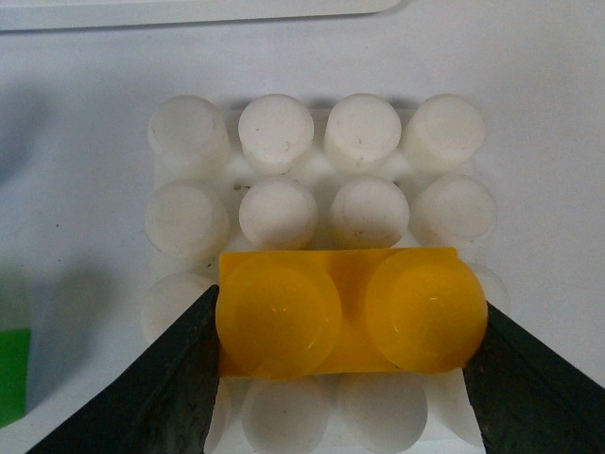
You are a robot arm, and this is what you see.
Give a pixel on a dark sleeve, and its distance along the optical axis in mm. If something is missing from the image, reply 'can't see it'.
can't see it
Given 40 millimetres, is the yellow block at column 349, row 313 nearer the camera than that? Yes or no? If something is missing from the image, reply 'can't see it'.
no
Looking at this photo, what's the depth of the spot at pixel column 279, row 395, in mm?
110
